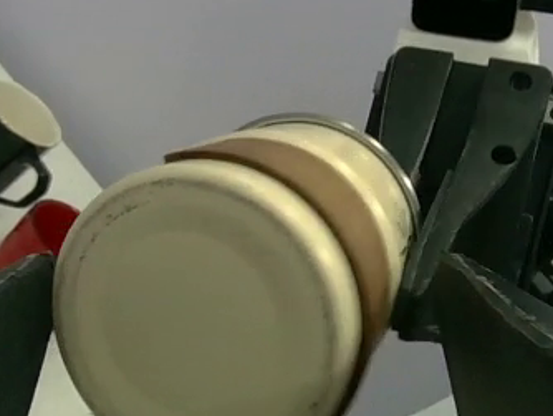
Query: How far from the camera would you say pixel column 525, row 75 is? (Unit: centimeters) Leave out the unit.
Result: 22.6
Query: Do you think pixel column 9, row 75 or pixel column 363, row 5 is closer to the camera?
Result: pixel column 363, row 5
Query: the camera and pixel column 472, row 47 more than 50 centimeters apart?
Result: No.
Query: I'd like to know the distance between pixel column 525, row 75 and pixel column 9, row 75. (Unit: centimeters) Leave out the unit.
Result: 87.4
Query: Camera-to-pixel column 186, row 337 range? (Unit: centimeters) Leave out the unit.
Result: 13.0
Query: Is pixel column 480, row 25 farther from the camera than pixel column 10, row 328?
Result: Yes.
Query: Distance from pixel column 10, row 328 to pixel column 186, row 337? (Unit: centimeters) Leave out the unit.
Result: 3.4
